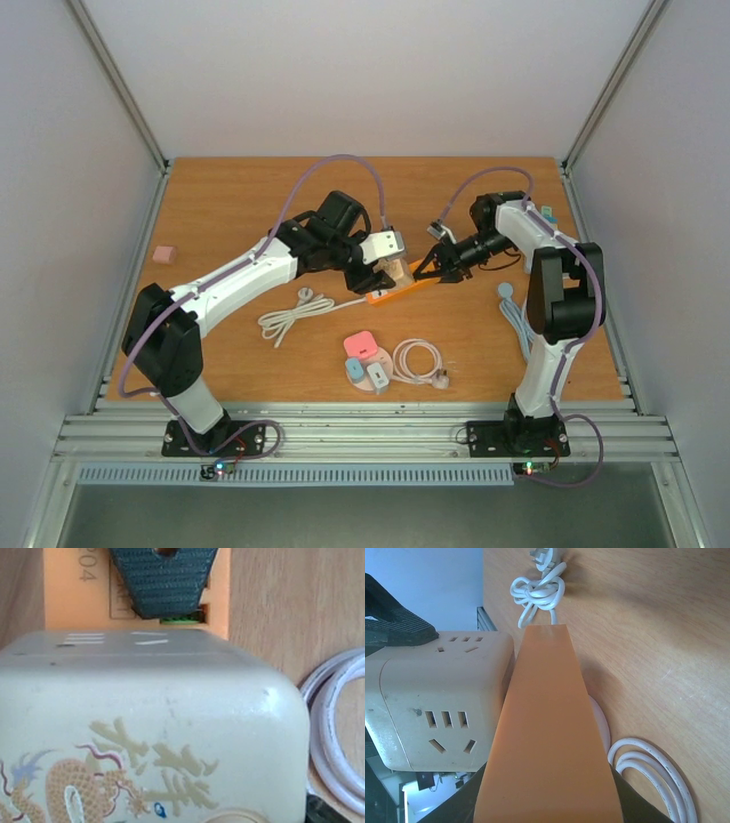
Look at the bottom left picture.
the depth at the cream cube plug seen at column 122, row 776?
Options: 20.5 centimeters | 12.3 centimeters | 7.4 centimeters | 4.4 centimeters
7.4 centimeters
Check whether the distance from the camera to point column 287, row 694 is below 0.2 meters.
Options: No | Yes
Yes
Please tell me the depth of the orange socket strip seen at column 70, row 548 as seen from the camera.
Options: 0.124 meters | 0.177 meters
0.124 meters
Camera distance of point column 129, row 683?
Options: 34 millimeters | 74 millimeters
74 millimeters
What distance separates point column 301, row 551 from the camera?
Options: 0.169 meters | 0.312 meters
0.312 meters
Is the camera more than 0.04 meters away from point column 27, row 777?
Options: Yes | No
Yes
